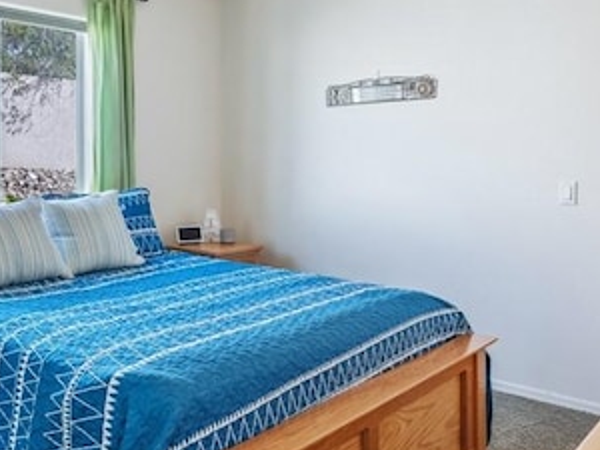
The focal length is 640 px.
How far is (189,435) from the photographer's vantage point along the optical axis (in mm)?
1596

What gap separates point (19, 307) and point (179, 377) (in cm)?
95

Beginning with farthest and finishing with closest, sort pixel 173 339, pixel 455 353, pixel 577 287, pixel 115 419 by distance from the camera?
pixel 577 287, pixel 455 353, pixel 173 339, pixel 115 419

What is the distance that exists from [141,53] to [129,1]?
354 mm

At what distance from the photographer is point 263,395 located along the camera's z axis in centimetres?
182

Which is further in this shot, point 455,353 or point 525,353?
point 525,353

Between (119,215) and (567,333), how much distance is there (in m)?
2.37

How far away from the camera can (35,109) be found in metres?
3.61

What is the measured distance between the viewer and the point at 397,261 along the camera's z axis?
4.06 m

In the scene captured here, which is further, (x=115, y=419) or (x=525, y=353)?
(x=525, y=353)

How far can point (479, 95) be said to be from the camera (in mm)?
3662

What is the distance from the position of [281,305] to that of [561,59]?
2.04 m

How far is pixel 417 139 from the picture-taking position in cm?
390

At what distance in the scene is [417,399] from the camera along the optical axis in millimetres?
2281

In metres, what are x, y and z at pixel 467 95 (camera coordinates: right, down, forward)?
(0.92, -0.74, 3.70)

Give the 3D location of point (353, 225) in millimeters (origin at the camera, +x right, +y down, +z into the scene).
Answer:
(324, -12, 4226)

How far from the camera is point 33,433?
1.79 metres

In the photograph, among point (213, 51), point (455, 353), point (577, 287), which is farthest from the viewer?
point (213, 51)

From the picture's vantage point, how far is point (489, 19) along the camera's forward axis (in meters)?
3.58

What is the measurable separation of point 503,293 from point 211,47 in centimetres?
262

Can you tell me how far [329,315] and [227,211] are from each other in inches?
104

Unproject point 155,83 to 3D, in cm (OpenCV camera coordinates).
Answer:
(-100, -98, 426)

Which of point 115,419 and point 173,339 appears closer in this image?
point 115,419
